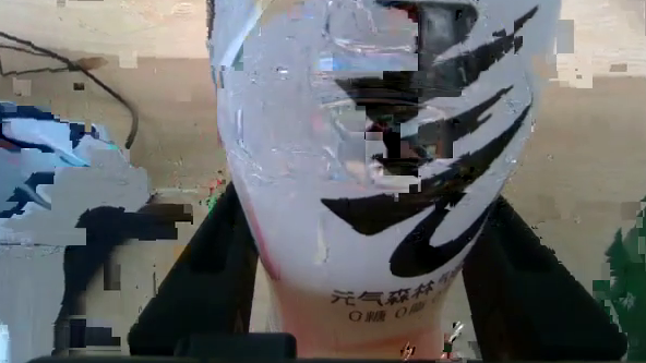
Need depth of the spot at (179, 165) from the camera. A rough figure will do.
The camera is 0.35 m from the spot at (179, 165).

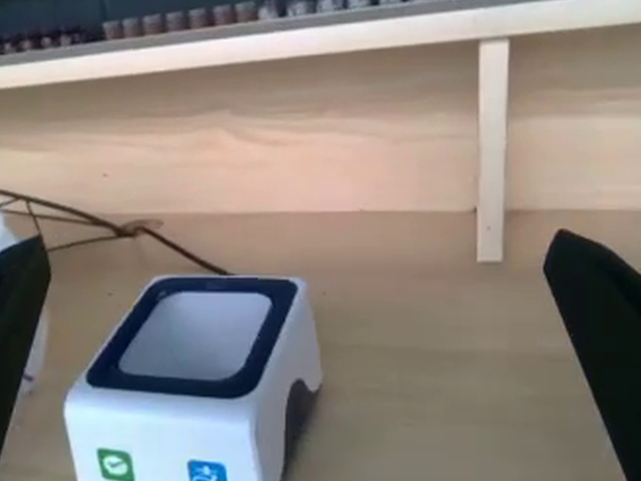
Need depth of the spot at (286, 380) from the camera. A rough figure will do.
The camera is 0.29 m from the spot at (286, 380).

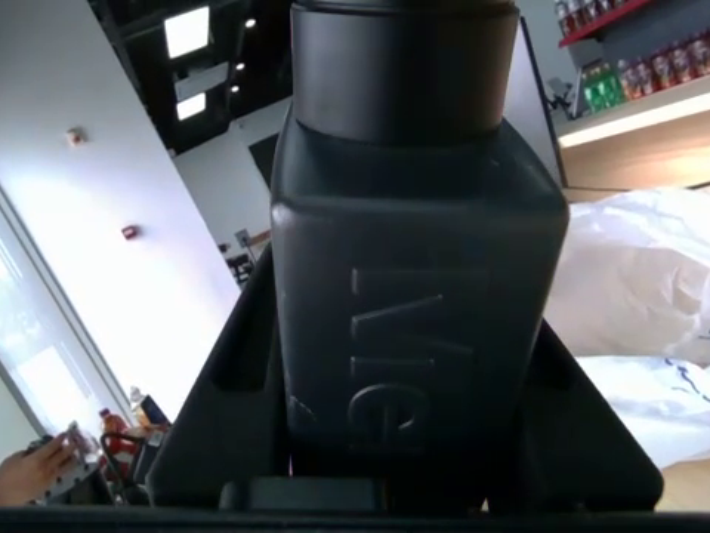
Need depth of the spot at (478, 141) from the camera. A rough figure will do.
The camera is 0.07 m from the spot at (478, 141).

